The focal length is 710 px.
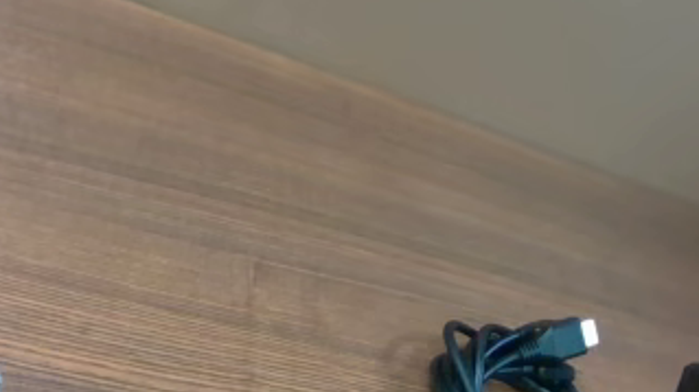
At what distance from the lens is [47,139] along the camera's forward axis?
0.394 metres

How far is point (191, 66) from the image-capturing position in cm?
53.3

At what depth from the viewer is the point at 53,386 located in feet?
0.924

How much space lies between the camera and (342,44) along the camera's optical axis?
63.0 centimetres

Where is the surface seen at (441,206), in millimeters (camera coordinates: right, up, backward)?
(68, -8, -533)

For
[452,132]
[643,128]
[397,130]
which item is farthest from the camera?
[643,128]

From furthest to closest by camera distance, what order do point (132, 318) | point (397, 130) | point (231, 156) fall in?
point (397, 130) → point (231, 156) → point (132, 318)

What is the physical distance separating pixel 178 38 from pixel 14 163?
226 mm

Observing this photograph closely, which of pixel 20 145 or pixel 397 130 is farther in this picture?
pixel 397 130

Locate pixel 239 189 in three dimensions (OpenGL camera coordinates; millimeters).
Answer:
(-68, 4, -439)

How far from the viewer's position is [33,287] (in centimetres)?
31.3

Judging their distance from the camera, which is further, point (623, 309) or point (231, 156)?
point (623, 309)

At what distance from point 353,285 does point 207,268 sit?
3.47 inches

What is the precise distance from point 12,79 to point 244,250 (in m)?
0.179

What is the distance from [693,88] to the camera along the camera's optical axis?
27.53 inches

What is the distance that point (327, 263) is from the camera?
1.378ft

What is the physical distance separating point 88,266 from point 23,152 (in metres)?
0.087

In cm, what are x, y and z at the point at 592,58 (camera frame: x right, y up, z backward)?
(23.0, 13.1, -66.6)

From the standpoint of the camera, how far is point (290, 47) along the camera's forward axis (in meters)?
0.626

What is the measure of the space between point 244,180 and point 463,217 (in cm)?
17.8

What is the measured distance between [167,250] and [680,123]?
568mm

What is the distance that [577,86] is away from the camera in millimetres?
683

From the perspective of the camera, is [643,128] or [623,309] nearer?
[623,309]
